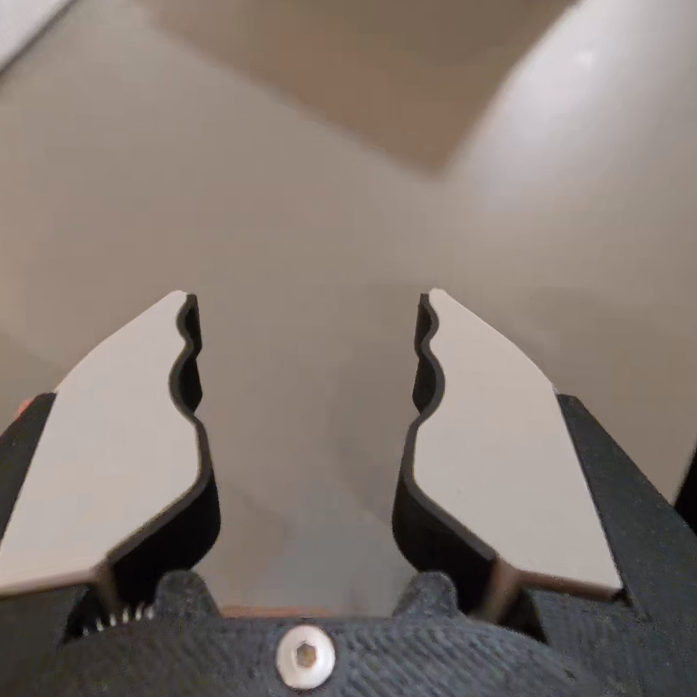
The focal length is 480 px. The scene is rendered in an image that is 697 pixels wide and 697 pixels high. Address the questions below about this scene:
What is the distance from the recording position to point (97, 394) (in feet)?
0.285

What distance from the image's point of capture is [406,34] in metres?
0.279

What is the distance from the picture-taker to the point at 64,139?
0.955ft

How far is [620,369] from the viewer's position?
19.7 centimetres

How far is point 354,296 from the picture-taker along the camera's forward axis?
22.4 cm

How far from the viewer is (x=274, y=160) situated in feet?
0.852

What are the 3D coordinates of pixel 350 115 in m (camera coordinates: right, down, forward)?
(0.000, -0.131, 0.263)

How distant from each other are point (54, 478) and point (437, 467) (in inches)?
2.33

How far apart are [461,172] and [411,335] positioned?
90 mm

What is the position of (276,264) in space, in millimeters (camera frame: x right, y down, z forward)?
(-37, -43, 236)

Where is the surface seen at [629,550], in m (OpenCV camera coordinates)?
(0.037, 0.027, 0.069)

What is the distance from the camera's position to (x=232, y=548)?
0.191 metres

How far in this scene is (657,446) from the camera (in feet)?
0.609

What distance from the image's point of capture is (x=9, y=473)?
2.82 inches
